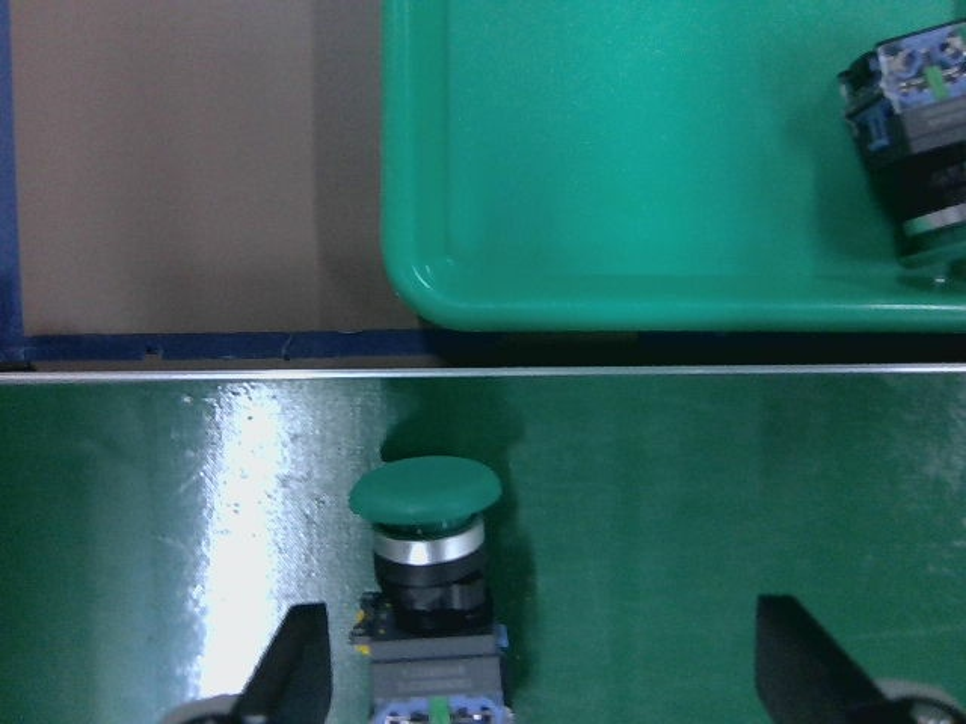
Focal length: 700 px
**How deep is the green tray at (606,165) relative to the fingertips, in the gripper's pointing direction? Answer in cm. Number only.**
11.4

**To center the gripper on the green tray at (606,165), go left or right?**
right

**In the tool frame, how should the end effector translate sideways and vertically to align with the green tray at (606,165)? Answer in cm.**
right 3.2, up 11.9

